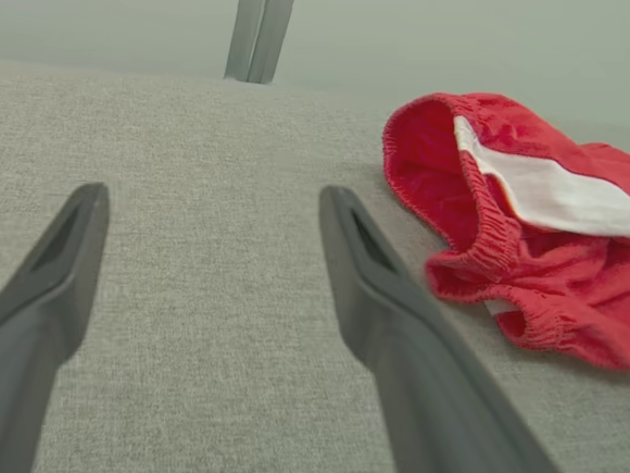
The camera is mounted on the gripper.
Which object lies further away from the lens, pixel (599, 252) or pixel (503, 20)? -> Pixel (503, 20).
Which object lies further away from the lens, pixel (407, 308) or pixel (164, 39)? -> Pixel (164, 39).
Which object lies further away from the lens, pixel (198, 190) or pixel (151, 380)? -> Pixel (198, 190).
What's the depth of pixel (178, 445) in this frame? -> Approximately 7.5 inches.
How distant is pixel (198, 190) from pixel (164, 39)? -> Approximately 19.0 inches.
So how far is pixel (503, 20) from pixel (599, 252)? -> Approximately 24.2 inches.
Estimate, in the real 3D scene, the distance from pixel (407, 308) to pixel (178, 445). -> Approximately 5.5 inches.
